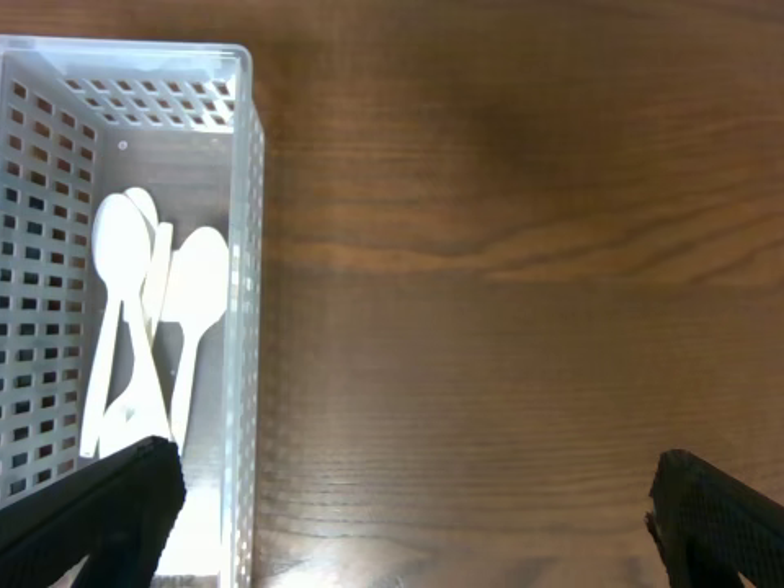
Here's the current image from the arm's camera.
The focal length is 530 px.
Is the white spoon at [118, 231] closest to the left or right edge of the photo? left
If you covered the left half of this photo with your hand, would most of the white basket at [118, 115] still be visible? no
